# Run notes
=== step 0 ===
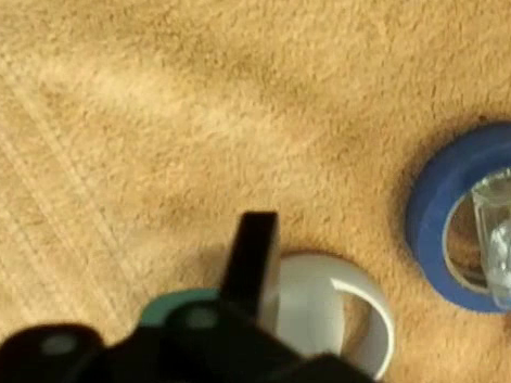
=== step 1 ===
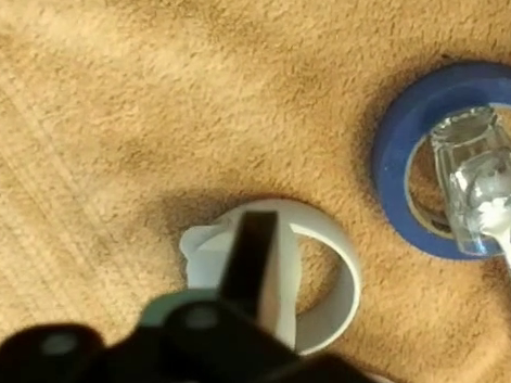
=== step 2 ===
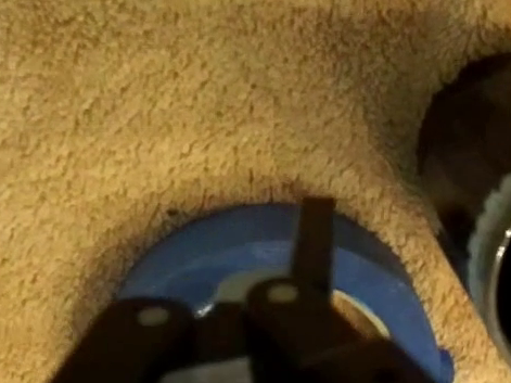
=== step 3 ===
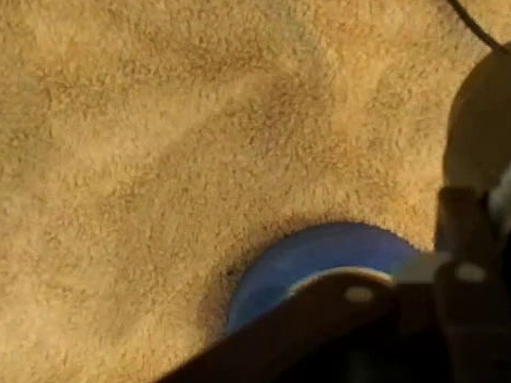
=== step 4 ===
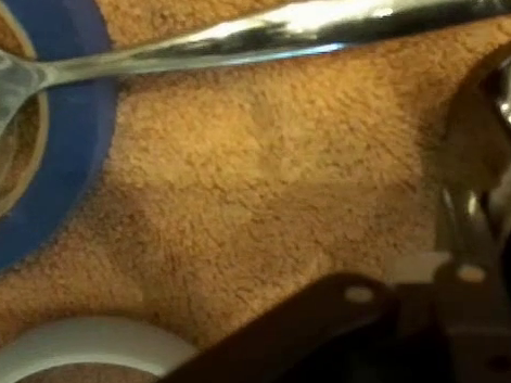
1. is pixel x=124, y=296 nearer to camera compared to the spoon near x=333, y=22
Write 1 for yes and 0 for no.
0
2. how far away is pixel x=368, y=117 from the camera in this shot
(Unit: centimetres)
about 23.1 centimetres
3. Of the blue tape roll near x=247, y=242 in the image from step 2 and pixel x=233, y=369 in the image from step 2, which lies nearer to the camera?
pixel x=233, y=369 in the image from step 2
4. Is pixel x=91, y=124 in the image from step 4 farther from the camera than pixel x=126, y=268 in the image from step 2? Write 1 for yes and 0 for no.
0
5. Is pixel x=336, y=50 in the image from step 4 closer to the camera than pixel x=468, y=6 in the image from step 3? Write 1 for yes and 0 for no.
1
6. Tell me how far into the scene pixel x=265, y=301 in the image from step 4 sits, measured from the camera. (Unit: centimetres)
about 25.7 centimetres
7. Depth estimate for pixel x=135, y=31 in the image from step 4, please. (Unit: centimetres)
about 22.7 centimetres
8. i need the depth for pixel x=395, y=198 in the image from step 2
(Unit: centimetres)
about 25.3 centimetres
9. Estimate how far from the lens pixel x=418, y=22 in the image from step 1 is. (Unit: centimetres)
about 39.1 centimetres
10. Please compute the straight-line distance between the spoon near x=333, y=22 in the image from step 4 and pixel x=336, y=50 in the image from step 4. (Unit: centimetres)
about 0.9 centimetres
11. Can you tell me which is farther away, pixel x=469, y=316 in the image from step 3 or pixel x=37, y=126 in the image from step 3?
pixel x=37, y=126 in the image from step 3
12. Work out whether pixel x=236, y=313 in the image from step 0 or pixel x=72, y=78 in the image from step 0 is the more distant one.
pixel x=72, y=78 in the image from step 0
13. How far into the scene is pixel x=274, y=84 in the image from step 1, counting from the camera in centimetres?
about 39.7 centimetres
